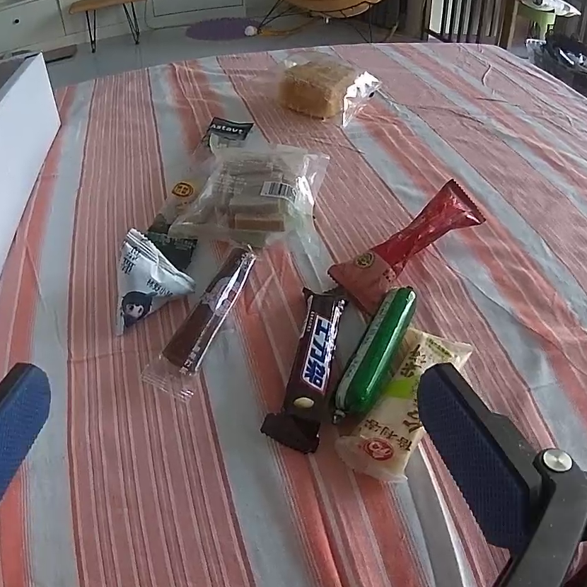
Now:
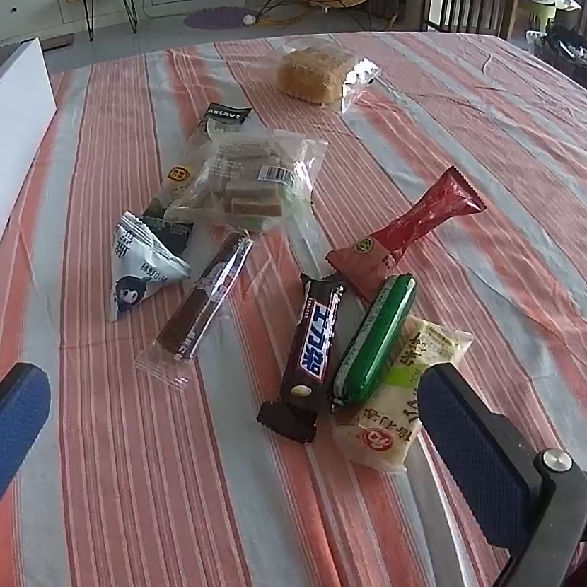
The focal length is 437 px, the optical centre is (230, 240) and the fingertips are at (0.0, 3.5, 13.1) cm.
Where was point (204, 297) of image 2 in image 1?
[209, 312]
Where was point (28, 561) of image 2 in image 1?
[38, 571]
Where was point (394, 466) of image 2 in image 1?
[395, 475]
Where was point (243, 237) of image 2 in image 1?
[246, 252]
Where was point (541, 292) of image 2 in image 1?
[540, 302]
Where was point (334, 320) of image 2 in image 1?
[336, 333]
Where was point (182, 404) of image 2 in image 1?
[188, 416]
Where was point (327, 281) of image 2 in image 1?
[328, 295]
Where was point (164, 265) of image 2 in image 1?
[169, 280]
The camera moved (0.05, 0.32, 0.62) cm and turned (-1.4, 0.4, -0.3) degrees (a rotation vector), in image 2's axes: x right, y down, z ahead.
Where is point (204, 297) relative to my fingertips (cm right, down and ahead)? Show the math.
In image 1: (209, 312)
Lens distortion: small
Without the rotation = (209, 312) rotated by (1.4, -0.4, 0.3) degrees = (206, 301)
Shift in y = 301 - 297 = 4 px, too small to triangulate
Depth by eye ≈ 26.1 cm
Right of the camera = (x - centre x) · depth / focal length = (204 - 230) · 26.1 / 437 = -1.6 cm
Down from the camera = (y - centre y) · depth / focal length = (297 - 240) · 26.1 / 437 = 3.4 cm
Offset = (right, down, depth) - fingertips = (-1.6, 3.4, 26.1) - (0.0, 3.5, 13.1) = (-1.6, -0.1, 13.0) cm
If I closed now, would that point be between the fingertips? no
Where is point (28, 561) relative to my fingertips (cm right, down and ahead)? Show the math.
In image 1: (38, 571)
Lens distortion: too large to triangulate
Depth by eye ≈ 15.7 cm
Right of the camera ≈ -10.1 cm
Down from the camera ≈ 16.1 cm
Offset = (right, down, depth) - fingertips = (-10.1, 16.1, 15.7) - (0.0, 3.5, 13.1) = (-10.1, 12.6, 2.6) cm
If I closed now, would that point be between the fingertips? no
